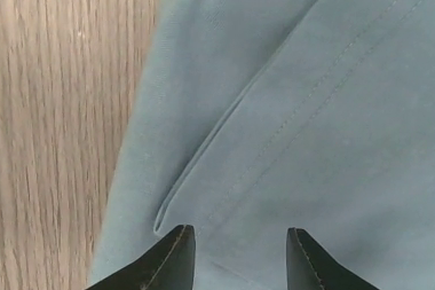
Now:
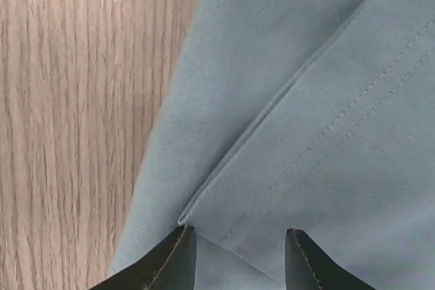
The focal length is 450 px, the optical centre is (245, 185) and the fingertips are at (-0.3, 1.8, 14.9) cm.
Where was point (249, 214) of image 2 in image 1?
[212, 216]
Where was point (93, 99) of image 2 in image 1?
[68, 122]
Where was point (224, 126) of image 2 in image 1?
[184, 139]
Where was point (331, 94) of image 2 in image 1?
[274, 107]
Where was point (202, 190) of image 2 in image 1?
[171, 197]
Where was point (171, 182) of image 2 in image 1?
[140, 192]
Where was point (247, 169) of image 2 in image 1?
[208, 175]
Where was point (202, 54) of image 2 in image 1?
[159, 78]
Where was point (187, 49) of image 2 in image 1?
[146, 75]
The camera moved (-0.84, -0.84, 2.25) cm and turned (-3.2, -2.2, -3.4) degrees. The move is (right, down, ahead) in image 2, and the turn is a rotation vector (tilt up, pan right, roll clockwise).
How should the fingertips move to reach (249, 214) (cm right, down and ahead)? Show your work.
Match in image 1: (212, 216)
Lens distortion: small
With the camera's turn undone = (212, 216) rotated by (3.2, 2.2, 3.4) degrees = (228, 189)
Parallax in y = 189 - 214 = -25 px
Pixels from centre = 189 - 185 = 4 px
Depth = (focal length * move down - pixels from centre * move ahead) / parallax = (450 * (-0.84) - 4 * 2.25) / (-25) = (-378 - 9) / (-25) = -387 / (-25) = 15.5 cm
Right of the camera = (x - centre x) * depth / focal length = (249 - 245) * 15.5 / 450 = 0.1 cm
Down from the camera = (y - centre y) * depth / focal length = (214 - 185) * 15.5 / 450 = 1.0 cm
From the fingertips = (right, down, depth) - fingertips = (0.1, 1.0, 15.5) - (-0.3, 1.8, 14.9) = (0.4, -0.8, 0.6) cm
Between the fingers? maybe
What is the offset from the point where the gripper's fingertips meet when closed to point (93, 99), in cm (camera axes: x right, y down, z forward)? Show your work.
Match in image 1: (68, 122)
Lens distortion: small, but the parallax is too slight for a reliable depth
Estimated depth ~ 14.7 cm
Right of the camera = (x - centre x) * depth / focal length = (93 - 245) * 14.7 / 450 = -5.0 cm
Down from the camera = (y - centre y) * depth / focal length = (99 - 185) * 14.7 / 450 = -2.8 cm
From the fingertips = (right, down, depth) - fingertips = (-5.0, -2.8, 14.7) - (-0.3, 1.8, 14.9) = (-4.7, -4.6, -0.2) cm
Between the fingers? no
